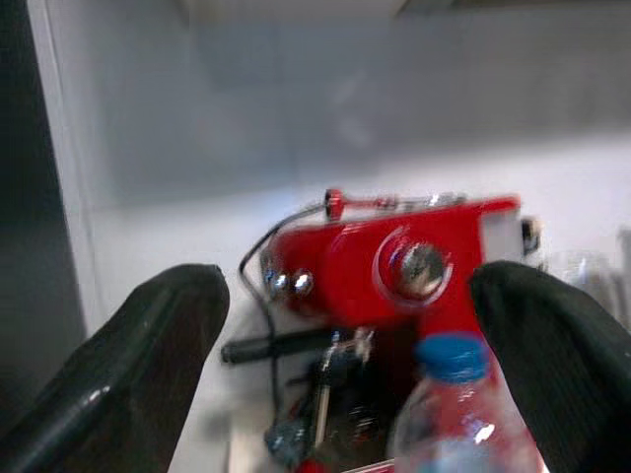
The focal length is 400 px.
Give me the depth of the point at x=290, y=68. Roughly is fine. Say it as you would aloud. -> twenty-one inches
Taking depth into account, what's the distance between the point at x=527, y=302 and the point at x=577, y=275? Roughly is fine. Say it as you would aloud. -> twenty-five inches
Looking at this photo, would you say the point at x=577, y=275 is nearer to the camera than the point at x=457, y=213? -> no
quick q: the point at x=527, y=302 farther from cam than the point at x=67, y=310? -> no
